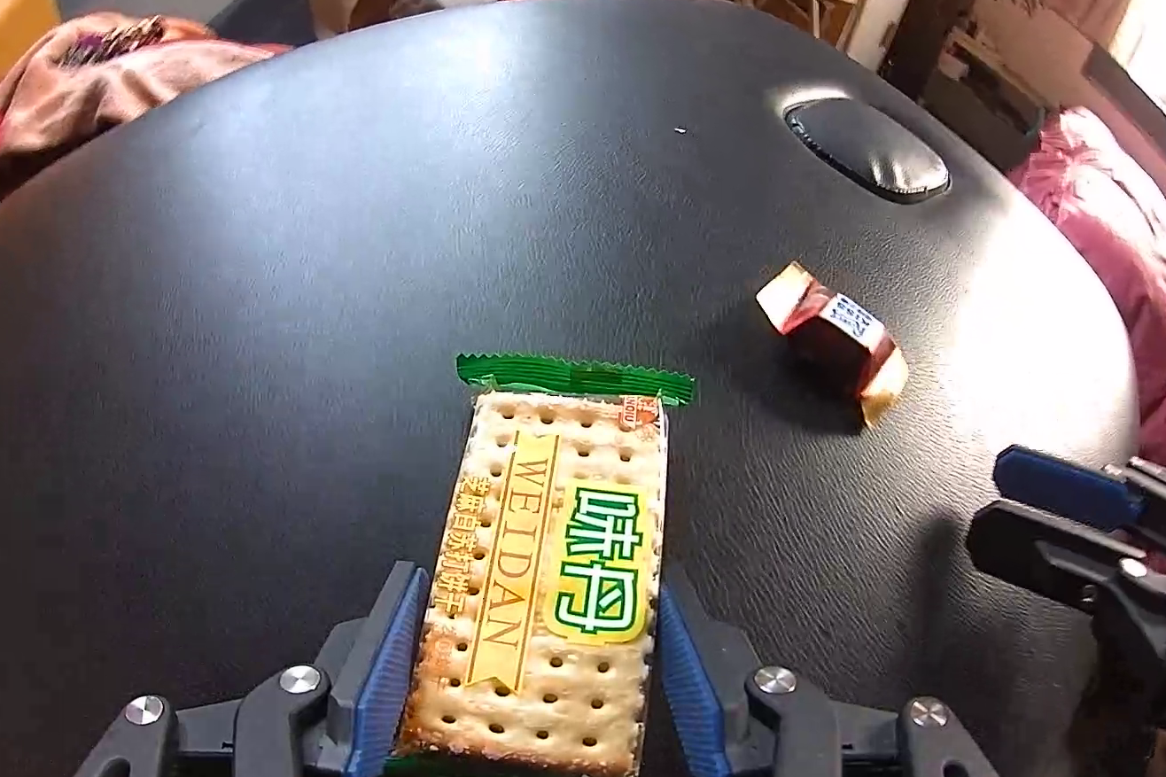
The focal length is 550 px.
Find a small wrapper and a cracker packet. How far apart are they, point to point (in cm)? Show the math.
Small wrapper: at (829, 329), depth ≈ 15.4 cm
Cracker packet: at (524, 709), depth ≈ 9.3 cm
Offset across the image ≈ 12.8 cm
Depth offset = 15.4 - 9.3 = 6.1 cm
Total distance = √(offset across the image² + depth offset²) = √(12.8² + 6.1²) = 14.2 cm
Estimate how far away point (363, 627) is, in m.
0.090
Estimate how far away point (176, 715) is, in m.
0.064
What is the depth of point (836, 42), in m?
1.258
